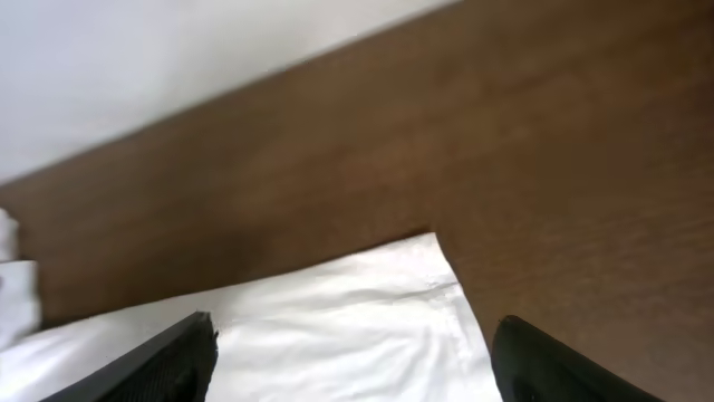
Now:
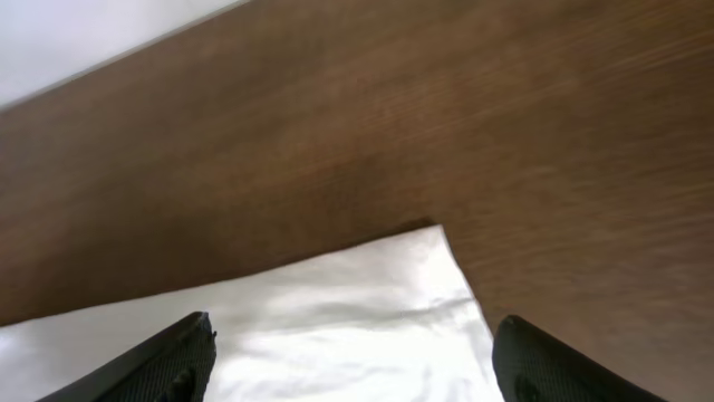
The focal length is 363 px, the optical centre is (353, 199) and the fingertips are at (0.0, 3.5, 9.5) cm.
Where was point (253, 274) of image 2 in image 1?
[289, 271]
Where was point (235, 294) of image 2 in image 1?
[270, 287]
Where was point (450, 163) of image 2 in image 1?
[441, 188]
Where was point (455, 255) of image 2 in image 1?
[445, 253]
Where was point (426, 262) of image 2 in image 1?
[424, 257]
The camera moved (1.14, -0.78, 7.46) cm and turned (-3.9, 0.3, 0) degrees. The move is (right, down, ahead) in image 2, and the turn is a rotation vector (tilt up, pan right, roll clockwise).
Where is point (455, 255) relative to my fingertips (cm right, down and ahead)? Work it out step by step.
In image 1: (445, 253)
Lens distortion: small
Without the rotation = (445, 253) rotated by (3.9, -0.3, 0) degrees = (442, 228)
Disparity in y = 228 - 255 = -27 px
Pixels from centre = 228 - 199 = 29 px
Depth = (focal length * move down - pixels from centre * move ahead) / disparity = (363 * (-0.78) - 29 * 7.46) / (-27) = (-283.14 - 216.34) / (-27) = -499.48 / (-27) = 18.5 cm
Right of the camera = (x - centre x) * depth / focal length = (455 - 353) * 18.5 / 363 = 5.2 cm
Down from the camera = (y - centre y) * depth / focal length = (255 - 199) * 18.5 / 363 = 2.9 cm
Offset = (right, down, depth) - fingertips = (5.2, 2.9, 18.5) - (0.0, 3.5, 9.5) = (5.2, -0.6, 9.0) cm
Between the fingers? no
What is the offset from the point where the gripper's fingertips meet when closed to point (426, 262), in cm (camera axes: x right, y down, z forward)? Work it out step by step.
In image 1: (424, 257)
Lens distortion: small
Without the rotation = (424, 257) rotated by (3.9, -0.3, 0) degrees = (421, 232)
Disparity in y = 232 - 262 = -30 px
Pixels from centre = 232 - 199 = 33 px
Depth = (focal length * move down - pixels from centre * move ahead) / disparity = (363 * (-0.78) - 33 * 7.46) / (-30) = (-283.14 - 246.18) / (-30) = -529.32 / (-30) = 17.6 cm
Right of the camera = (x - centre x) * depth / focal length = (426 - 353) * 17.6 / 363 = 3.5 cm
Down from the camera = (y - centre y) * depth / focal length = (262 - 199) * 17.6 / 363 = 3.1 cm
Offset = (right, down, depth) - fingertips = (3.5, 3.1, 17.6) - (0.0, 3.5, 9.5) = (3.5, -0.4, 8.1) cm
Between the fingers? no
